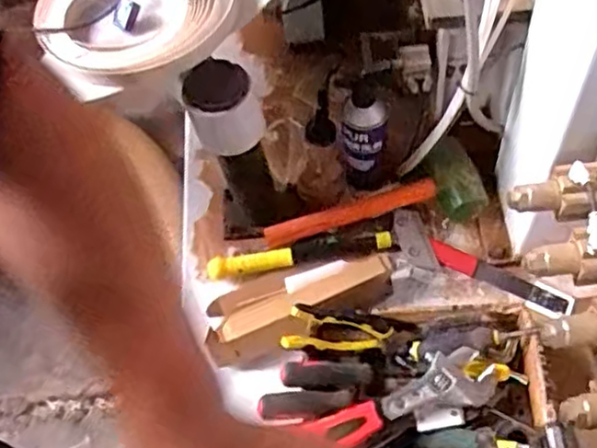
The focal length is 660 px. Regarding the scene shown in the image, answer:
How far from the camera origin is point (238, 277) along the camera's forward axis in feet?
3.13

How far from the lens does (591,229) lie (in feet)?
1.91

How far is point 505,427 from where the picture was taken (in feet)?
2.49

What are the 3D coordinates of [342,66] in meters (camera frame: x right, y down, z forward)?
(0.074, -0.259, 1.082)

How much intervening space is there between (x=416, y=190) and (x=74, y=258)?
65.0 cm

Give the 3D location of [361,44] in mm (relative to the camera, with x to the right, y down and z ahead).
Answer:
(93, -260, 951)

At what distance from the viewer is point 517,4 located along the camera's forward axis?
73.9 cm

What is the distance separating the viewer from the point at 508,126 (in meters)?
0.85

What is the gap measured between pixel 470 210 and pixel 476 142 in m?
0.13

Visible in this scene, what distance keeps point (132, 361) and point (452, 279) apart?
2.137 feet

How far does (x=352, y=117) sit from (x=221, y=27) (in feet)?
0.68

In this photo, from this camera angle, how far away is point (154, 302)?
1.131 feet

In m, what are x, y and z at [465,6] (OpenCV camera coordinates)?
(0.194, -0.252, 0.744)

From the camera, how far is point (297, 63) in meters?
1.15

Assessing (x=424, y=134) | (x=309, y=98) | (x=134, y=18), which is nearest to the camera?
(x=134, y=18)

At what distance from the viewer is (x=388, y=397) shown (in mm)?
792

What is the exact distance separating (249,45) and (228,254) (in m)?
0.42

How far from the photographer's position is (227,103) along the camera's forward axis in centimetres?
74.7

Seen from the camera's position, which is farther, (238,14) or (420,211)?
(420,211)

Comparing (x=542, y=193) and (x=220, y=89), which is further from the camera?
(x=220, y=89)

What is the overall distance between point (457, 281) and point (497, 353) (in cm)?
11.1

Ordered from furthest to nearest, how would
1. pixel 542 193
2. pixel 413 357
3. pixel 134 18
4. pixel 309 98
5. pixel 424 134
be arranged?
pixel 309 98
pixel 424 134
pixel 413 357
pixel 134 18
pixel 542 193
